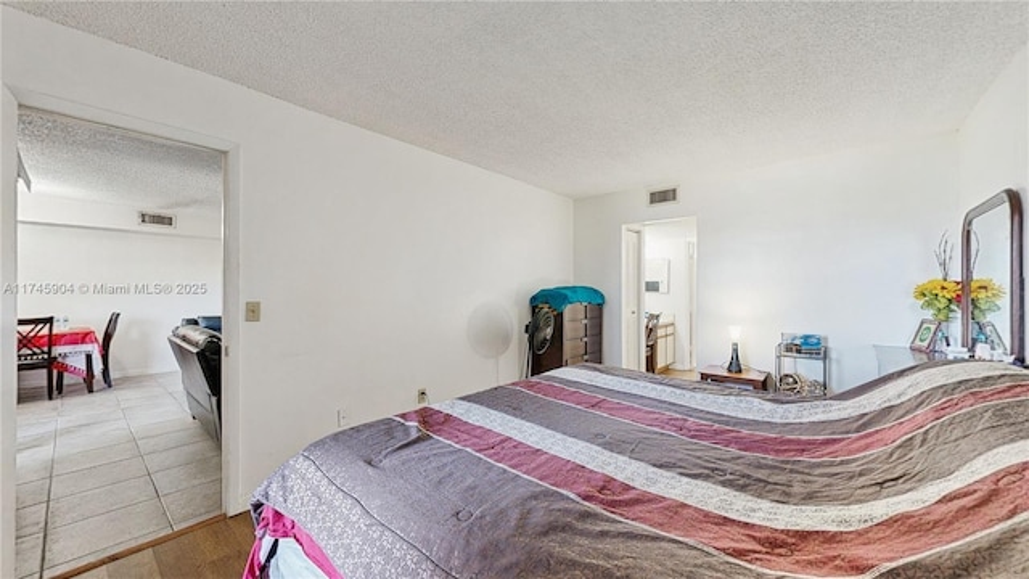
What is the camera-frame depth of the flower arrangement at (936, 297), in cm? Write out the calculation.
Edges: (913, 297), (961, 297)
Real size across the view ≈ 29.6 cm
Apparent size = 961 - 913 = 48 px
Focal length ≈ 390 px
Distance = focal length * real size / apparent size = 390 * 29.6 / 48 = 240.5 cm
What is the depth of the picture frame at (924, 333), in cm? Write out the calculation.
Edges: (928, 318), (920, 351)
Real size across the view ≈ 23.5 cm
Apparent size = sqrt((928 - 920)^2 + (351 - 318)^2) = 34 px
Distance = focal length * real size / apparent size = 390 * 23.5 / 34 = 269.6 cm
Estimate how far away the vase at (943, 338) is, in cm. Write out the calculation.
Edges: (943, 320), (942, 352)
Real size across the view ≈ 20.4 cm
Apparent size = sqrt((943 - 942)^2 + (352 - 320)^2) = 32 px
Distance = focal length * real size / apparent size = 390 * 20.4 / 32 = 248.6 cm
